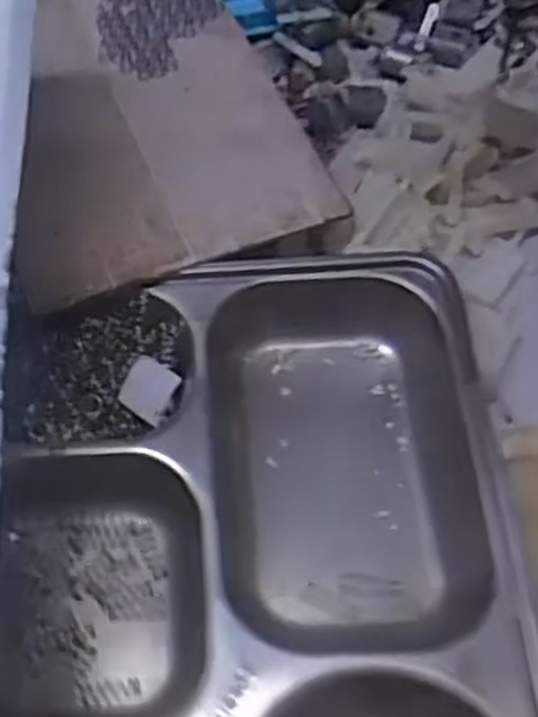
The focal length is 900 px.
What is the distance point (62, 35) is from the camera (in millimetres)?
474

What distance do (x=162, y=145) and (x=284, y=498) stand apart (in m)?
0.177

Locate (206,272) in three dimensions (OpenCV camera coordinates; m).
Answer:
(-0.029, -0.038, 0.396)

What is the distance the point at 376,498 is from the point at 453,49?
0.266 meters

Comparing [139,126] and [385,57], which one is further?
[385,57]

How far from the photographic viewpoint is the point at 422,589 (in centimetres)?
36.7

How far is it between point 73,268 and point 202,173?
0.081m

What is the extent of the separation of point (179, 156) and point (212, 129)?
2.5cm

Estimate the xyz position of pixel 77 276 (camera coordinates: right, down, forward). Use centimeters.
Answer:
(-8.4, -3.6, 38.3)

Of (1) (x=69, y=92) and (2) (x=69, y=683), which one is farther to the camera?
(1) (x=69, y=92)

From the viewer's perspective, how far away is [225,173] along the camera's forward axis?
1.384ft

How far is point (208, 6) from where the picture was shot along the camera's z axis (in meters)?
0.484

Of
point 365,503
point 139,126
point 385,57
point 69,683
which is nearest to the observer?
point 69,683

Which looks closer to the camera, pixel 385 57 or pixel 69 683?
pixel 69 683

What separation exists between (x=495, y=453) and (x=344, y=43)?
262 mm

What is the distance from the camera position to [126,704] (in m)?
0.335

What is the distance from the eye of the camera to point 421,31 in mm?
522

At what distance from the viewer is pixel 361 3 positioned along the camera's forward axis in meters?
0.525

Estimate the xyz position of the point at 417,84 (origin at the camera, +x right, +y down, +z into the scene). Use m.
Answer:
(0.077, -0.147, 0.502)

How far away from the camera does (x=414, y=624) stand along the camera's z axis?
0.357 meters

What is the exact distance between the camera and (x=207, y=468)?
1.160ft

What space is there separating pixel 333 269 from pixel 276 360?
49 millimetres

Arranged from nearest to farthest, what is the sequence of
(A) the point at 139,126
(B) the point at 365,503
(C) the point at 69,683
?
(C) the point at 69,683, (B) the point at 365,503, (A) the point at 139,126
